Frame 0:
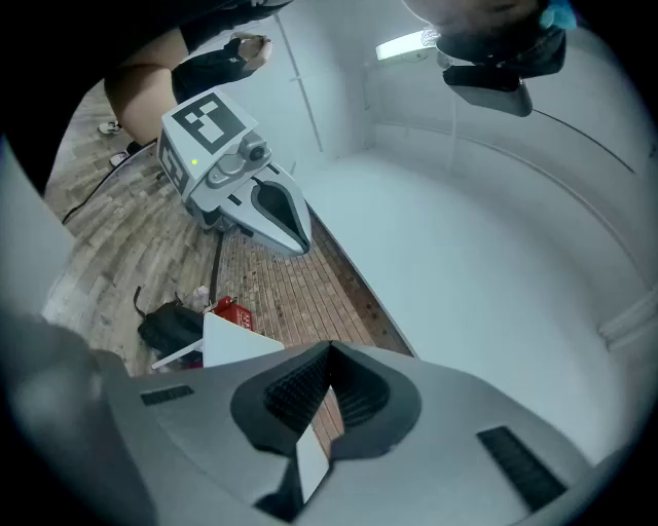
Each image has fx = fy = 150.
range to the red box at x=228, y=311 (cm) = 98.0
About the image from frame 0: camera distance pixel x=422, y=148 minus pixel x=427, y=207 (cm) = 42.8
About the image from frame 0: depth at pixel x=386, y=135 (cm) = 197.5
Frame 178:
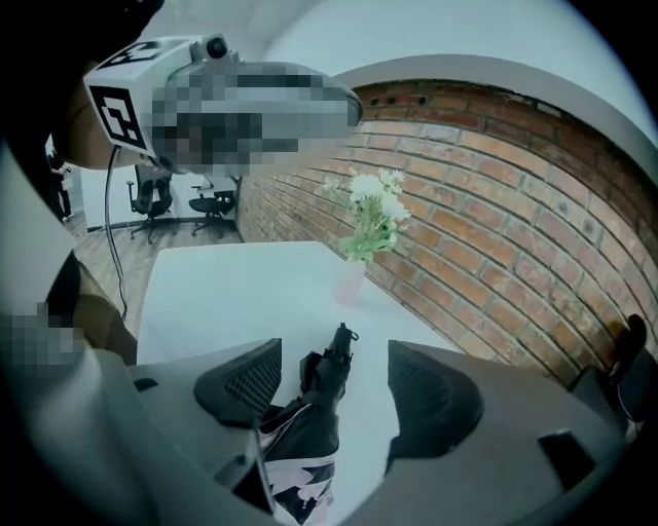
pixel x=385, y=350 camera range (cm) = 28.9
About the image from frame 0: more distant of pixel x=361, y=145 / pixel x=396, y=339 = pixel x=361, y=145
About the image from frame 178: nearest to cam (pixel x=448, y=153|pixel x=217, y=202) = pixel x=448, y=153
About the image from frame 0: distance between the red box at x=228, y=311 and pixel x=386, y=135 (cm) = 305.3
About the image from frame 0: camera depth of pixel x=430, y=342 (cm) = 63.2
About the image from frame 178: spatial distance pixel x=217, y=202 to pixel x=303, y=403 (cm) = 234.3
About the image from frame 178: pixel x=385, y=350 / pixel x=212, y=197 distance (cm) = 250.2
